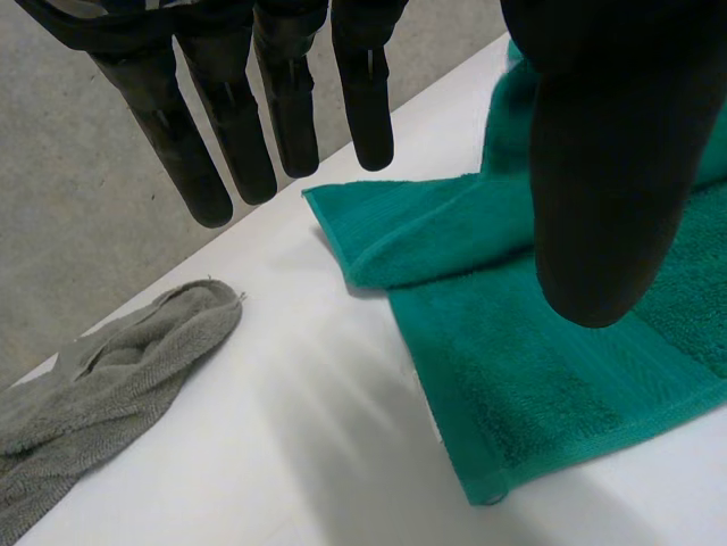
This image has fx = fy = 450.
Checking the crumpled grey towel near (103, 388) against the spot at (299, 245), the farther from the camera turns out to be the spot at (299, 245).
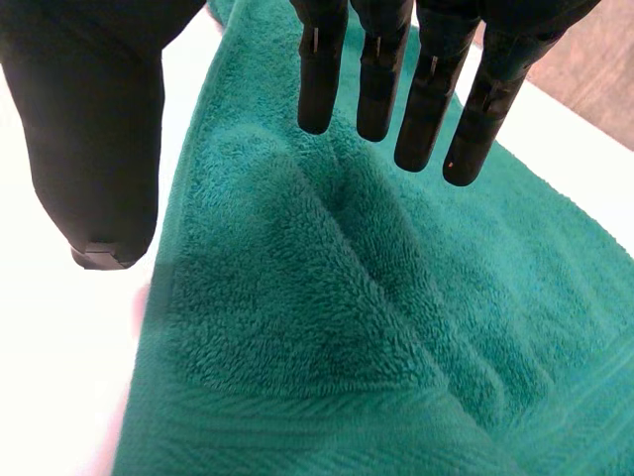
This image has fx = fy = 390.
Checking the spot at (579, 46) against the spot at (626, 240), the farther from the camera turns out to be the spot at (579, 46).
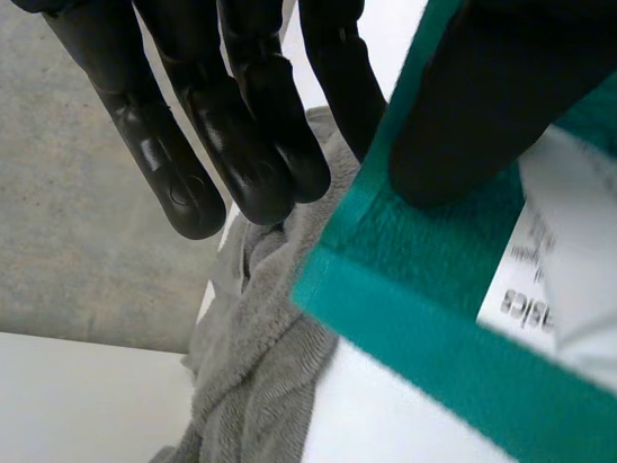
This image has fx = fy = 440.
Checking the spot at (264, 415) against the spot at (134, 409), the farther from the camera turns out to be the spot at (134, 409).
